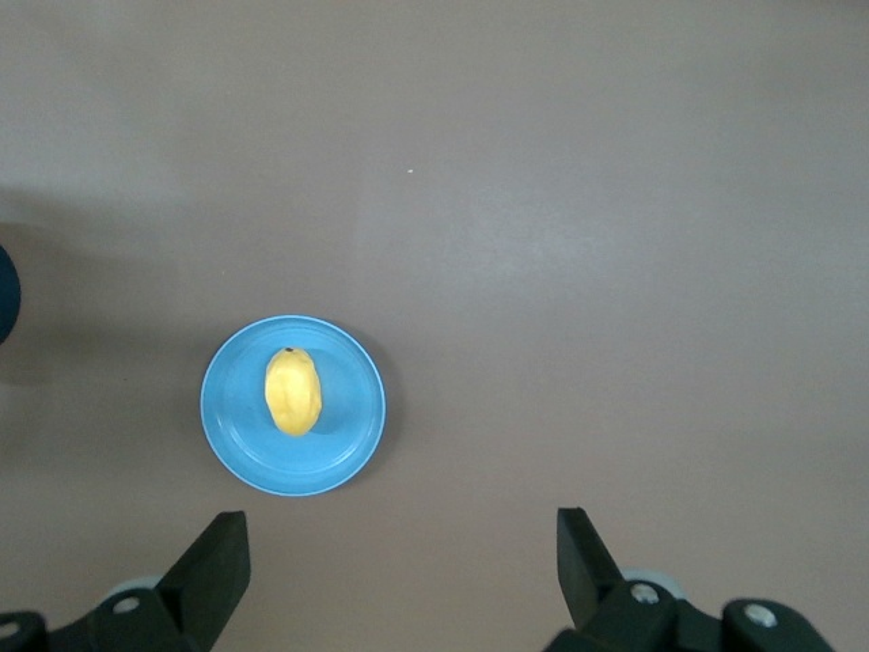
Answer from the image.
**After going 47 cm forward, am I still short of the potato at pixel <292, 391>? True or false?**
false

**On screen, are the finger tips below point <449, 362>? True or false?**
true

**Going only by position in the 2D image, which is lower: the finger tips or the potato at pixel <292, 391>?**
the finger tips

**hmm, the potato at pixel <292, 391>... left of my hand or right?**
left

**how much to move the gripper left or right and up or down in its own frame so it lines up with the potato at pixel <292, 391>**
left: 13.0 cm, down: 4.5 cm

